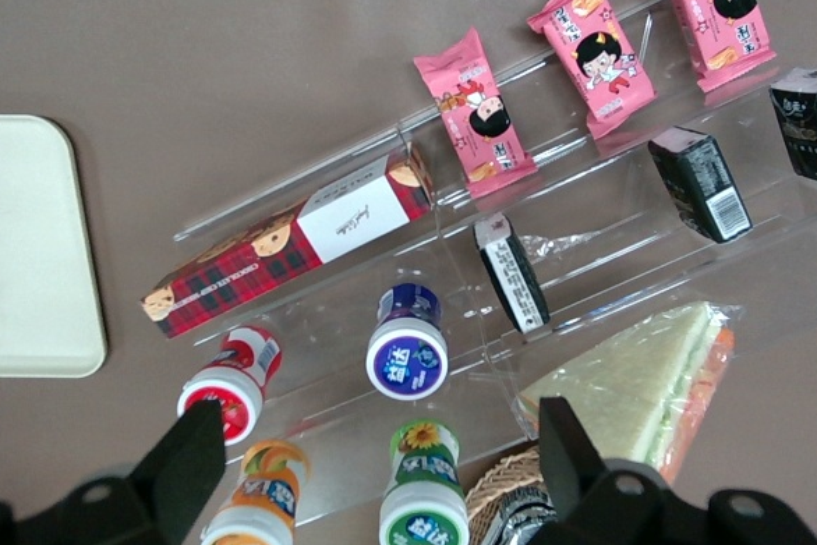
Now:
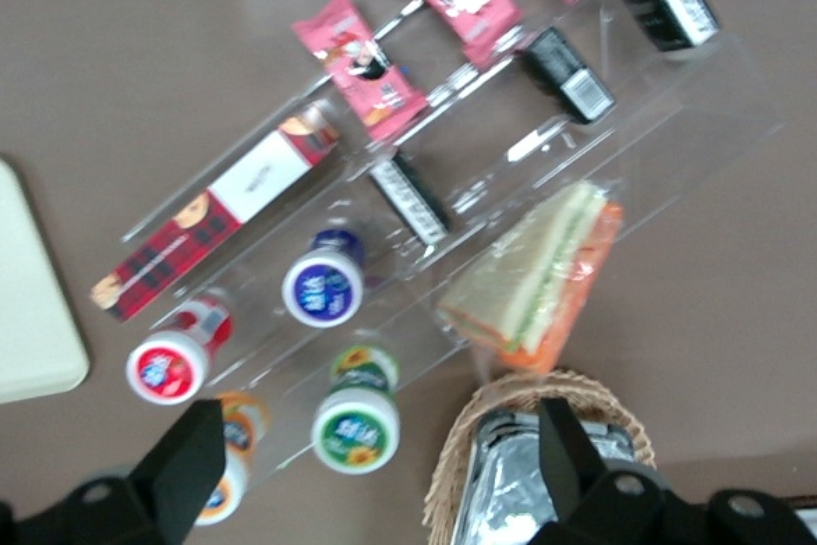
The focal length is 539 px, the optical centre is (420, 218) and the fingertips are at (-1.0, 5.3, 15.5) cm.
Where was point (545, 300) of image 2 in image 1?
[664, 439]
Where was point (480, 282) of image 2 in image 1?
[583, 394]
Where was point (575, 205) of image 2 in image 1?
[695, 332]
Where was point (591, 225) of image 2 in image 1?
[707, 354]
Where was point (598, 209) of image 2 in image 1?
[714, 336]
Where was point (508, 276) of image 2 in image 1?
[621, 400]
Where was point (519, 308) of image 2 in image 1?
[641, 448]
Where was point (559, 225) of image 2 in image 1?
[681, 354]
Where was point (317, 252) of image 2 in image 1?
[410, 322]
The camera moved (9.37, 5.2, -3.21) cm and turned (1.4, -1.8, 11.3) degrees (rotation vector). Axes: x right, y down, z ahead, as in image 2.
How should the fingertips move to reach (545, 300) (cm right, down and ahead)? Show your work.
Match in image 1: (664, 439)
Lens distortion: small
With the camera's turn undone = (664, 439) rotated by (-1.4, 1.8, -11.3) degrees = (728, 403)
Parallax in x = 728 − 545 = 183 px
Pixels from centre = 728 − 420 = 308 px
Depth = (focal length × move right − pixels from centre × move ahead) / parallax = (539 × 9.37 − 308 × (-3.21)) / 183 = (5050.43 − (-988.68)) / 183 = 6039.11 / 183 = 33.0 cm
Right of the camera = (x − centre x) × depth / focal length = (545 − 420) × 33.0 / 539 = 7.7 cm
Down from the camera = (y − centre y) × depth / focal length = (300 − 218) × 33.0 / 539 = 5.0 cm
From the fingertips = (right, down, depth) − fingertips = (7.7, 5.0, 33.0) − (-1.0, 5.3, 15.5) = (8.7, -0.3, 17.5) cm
Would closing now pinch that exact spot? no
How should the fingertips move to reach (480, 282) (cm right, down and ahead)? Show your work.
Match in image 1: (583, 394)
Lens distortion: small
With the camera's turn undone = (583, 394) rotated by (-1.4, 1.8, -11.3) degrees = (636, 373)
Parallax in x = 636 − 480 = 156 px
Pixels from centre = 636 − 420 = 216 px
Depth = (focal length × move right − pixels from centre × move ahead) / parallax = (539 × 9.37 − 216 × (-3.21)) / 156 = (5050.43 − (-693.36)) / 156 = 5743.79 / 156 = 36.8 cm
Right of the camera = (x − centre x) × depth / focal length = (480 − 420) × 36.8 / 539 = 4.1 cm
Down from the camera = (y − centre y) × depth / focal length = (282 − 218) × 36.8 / 539 = 4.4 cm
From the fingertips = (right, down, depth) − fingertips = (4.1, 4.4, 36.8) − (-1.0, 5.3, 15.5) = (5.1, -0.9, 21.3) cm
Would closing now pinch that exact spot? no
